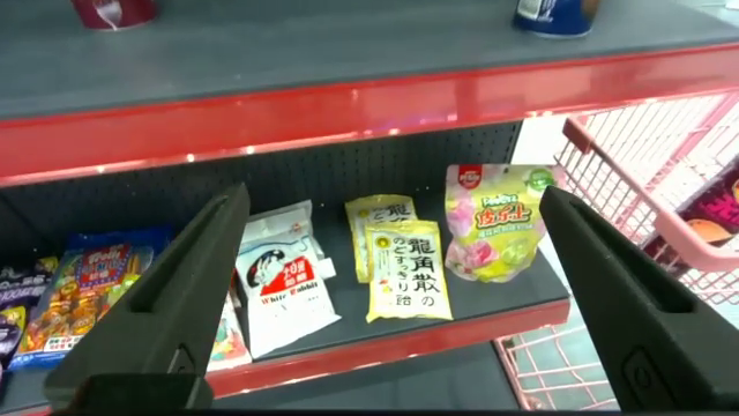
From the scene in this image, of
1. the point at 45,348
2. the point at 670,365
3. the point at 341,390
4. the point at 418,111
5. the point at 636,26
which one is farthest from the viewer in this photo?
the point at 341,390

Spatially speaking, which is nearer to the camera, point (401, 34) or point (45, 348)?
point (401, 34)

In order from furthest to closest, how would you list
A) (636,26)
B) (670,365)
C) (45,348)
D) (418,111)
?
1. (45,348)
2. (636,26)
3. (418,111)
4. (670,365)

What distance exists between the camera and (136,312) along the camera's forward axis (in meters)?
0.080

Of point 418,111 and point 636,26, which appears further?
point 636,26

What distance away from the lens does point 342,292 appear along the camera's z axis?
61.8 centimetres

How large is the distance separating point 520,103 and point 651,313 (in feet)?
0.796

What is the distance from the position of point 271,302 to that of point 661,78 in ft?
1.731

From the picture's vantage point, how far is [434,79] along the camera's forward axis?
273 millimetres

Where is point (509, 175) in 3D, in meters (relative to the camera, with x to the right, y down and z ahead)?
(0.201, -0.058, 0.546)

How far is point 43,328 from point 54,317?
0.019 meters

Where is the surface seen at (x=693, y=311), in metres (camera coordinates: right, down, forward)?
(0.069, 0.020, 0.081)

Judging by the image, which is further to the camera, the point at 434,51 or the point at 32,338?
the point at 32,338

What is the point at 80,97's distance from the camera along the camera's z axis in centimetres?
25.5

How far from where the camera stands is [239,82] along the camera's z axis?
0.861 feet

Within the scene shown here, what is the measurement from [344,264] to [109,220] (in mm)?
418

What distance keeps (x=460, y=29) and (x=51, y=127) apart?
1.028ft

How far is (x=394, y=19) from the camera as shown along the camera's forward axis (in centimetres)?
35.3

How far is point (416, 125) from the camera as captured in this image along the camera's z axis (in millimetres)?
281

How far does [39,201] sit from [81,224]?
0.220ft

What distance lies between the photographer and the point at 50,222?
2.092 feet

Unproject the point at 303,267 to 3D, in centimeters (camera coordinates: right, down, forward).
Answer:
(-10.6, 8.3, 60.2)

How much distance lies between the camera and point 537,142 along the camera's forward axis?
2.567 feet
